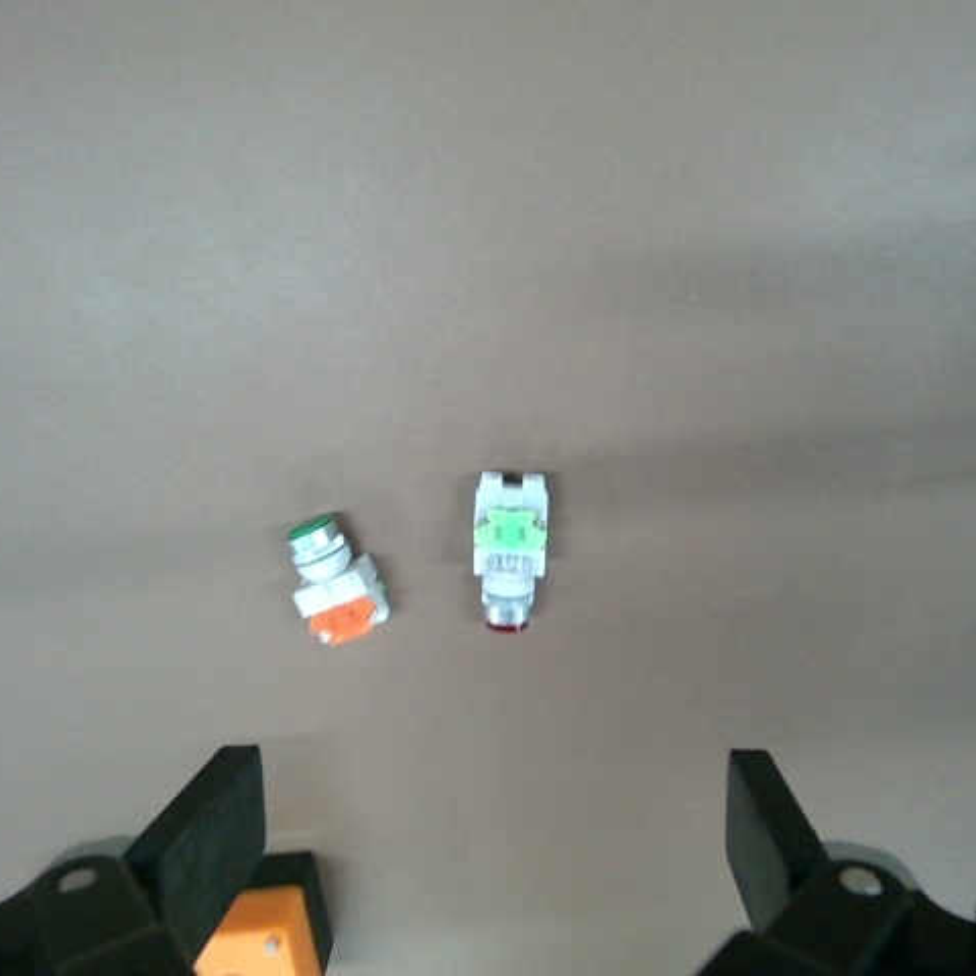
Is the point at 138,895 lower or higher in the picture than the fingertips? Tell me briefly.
The point at 138,895 is lower in the picture.

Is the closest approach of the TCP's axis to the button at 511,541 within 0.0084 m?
No.

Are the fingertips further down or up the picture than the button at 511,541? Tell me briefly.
In the picture, the fingertips appear further down.

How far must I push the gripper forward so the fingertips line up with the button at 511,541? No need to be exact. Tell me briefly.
The button at 511,541 is 0.24 m ahead.

